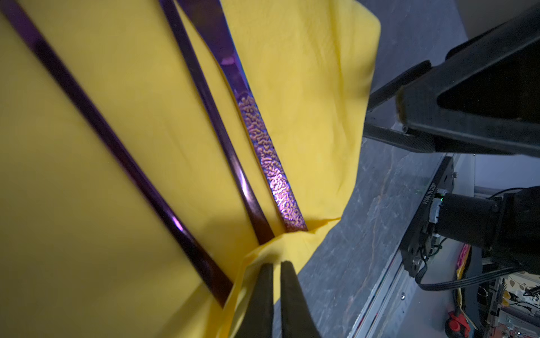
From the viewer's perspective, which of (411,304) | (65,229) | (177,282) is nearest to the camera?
(65,229)

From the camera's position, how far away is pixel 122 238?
70 millimetres

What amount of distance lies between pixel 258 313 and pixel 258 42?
0.106m

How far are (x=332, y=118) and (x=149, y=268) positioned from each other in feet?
0.400

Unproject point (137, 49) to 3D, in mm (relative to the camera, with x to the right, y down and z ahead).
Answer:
(-48, -38, 66)

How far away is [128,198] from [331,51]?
0.126m

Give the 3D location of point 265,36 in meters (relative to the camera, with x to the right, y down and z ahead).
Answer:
(-0.004, -0.059, 0.093)

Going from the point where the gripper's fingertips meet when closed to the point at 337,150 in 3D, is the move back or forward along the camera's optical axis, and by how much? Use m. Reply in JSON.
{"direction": "forward", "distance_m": 0.038}

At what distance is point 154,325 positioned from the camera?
0.080 metres

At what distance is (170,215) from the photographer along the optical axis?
0.259ft

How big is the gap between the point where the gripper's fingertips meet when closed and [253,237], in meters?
0.021

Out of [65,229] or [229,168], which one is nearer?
[65,229]

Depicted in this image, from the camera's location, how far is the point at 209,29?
0.078m

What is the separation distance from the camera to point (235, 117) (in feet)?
0.297

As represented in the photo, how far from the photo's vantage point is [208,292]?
3.66 inches

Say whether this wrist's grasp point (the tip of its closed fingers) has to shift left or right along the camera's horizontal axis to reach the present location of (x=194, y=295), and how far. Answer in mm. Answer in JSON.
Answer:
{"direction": "left", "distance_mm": 36}

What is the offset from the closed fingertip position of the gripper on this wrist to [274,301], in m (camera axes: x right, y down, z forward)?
(0.002, 0.030, 0.028)

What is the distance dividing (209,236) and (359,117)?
11.8cm

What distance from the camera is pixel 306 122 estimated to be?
114mm

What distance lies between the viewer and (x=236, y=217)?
98mm

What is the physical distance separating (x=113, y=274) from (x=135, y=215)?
21 millimetres

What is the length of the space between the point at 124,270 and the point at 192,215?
0.029 metres

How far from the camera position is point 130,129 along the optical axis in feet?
0.222

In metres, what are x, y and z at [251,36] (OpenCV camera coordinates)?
(-0.010, -0.057, 0.089)

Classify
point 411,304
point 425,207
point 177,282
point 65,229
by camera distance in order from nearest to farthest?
point 65,229, point 177,282, point 425,207, point 411,304

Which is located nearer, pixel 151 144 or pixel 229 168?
pixel 151 144

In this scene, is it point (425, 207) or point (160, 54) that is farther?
point (425, 207)
